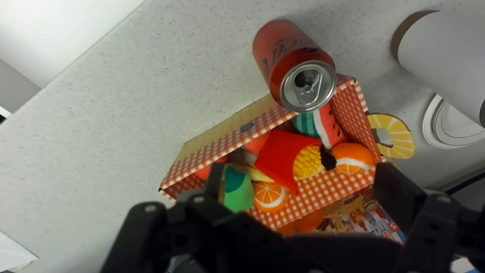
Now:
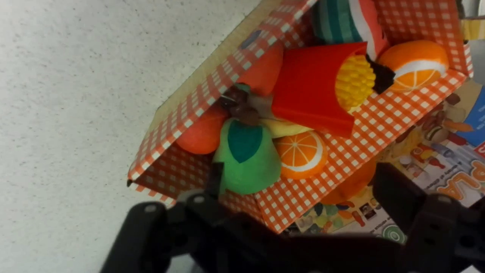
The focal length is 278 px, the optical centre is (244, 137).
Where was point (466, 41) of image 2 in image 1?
[382, 154]
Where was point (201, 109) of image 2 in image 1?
[209, 160]
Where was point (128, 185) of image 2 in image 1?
[159, 190]
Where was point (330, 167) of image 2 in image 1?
[287, 209]
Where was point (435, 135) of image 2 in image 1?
[369, 205]
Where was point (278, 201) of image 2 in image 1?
hidden
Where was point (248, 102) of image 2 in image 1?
[243, 155]
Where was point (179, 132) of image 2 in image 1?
[194, 169]
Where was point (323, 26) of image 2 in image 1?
[297, 122]
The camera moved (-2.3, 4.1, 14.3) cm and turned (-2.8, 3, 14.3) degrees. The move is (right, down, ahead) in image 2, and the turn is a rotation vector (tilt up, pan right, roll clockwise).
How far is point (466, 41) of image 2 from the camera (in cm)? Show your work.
In image 1: (382, 154)
Lens distortion: small
Corrected for the turn = (382, 154) rotated by (2.8, -3, -14.3) degrees = (363, 108)
Parallax in x = 363 − 466 = -103 px
Pixels from centre = 363 − 244 = 119 px
Depth = (focal length × move right − pixels from centre × move ahead) / parallax = (278 × (-2.3) − 119 × 14.3) / (-103) = (-639.4 − 1701.7) / (-103) = -2341.1 / (-103) = 22.7 cm
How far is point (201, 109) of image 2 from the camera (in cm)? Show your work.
In image 1: (209, 160)
Lens distortion: small
Corrected for the turn = (209, 160) rotated by (2.8, -3, -14.3) degrees = (200, 156)
Parallax in y = 156 − 109 = 47 px
Pixels from centre = 156 − 137 = 19 px
Depth = (focal length × move down − pixels from centre × move ahead) / parallax = (278 × 4.1 − 19 × 14.3) / 47 = (1139.8 − 271.7) / 47 = 868.1 / 47 = 18.5 cm
